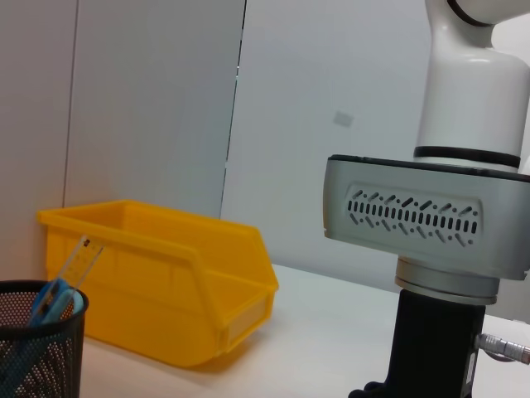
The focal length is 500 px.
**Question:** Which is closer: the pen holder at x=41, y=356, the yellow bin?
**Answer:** pen holder

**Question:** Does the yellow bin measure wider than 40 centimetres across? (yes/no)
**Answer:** no

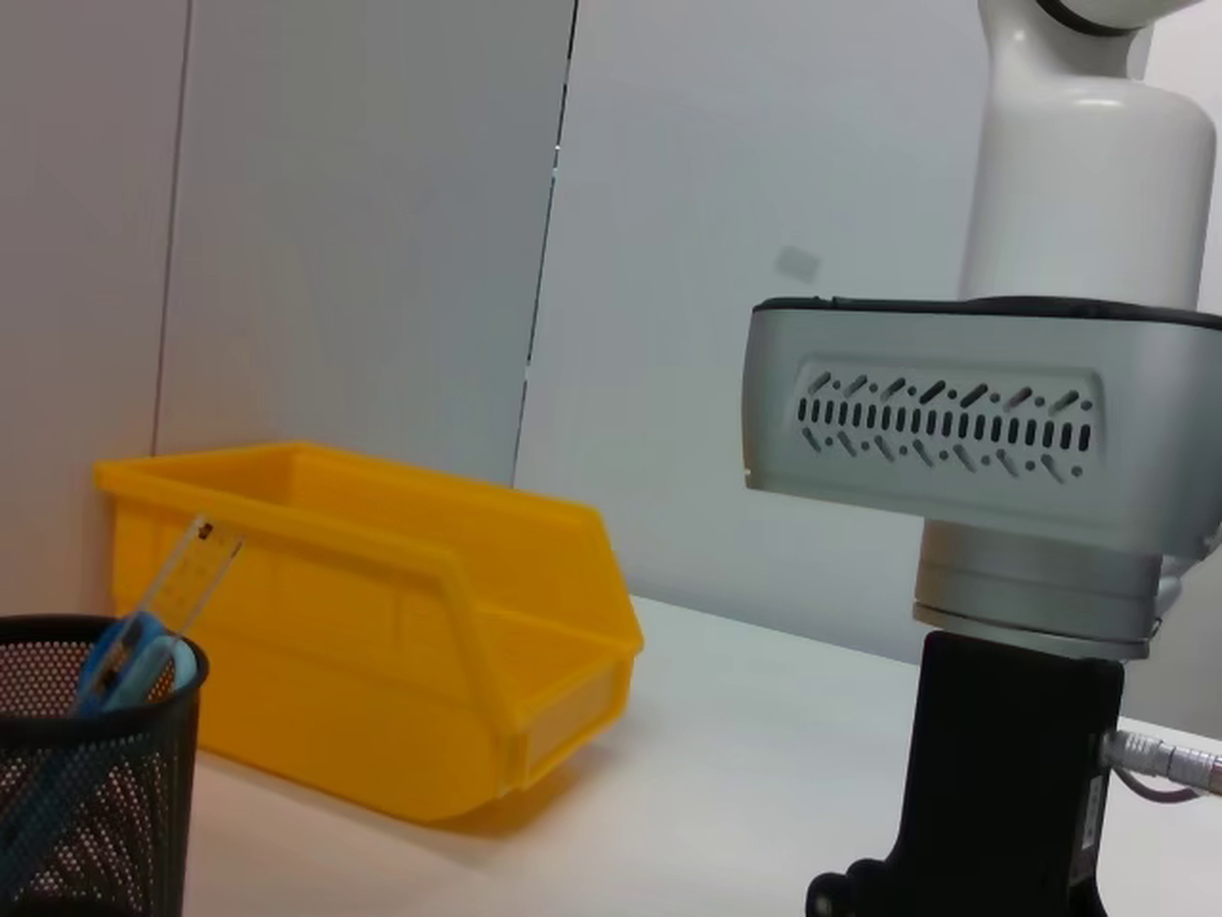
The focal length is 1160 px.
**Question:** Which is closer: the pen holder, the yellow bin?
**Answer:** pen holder

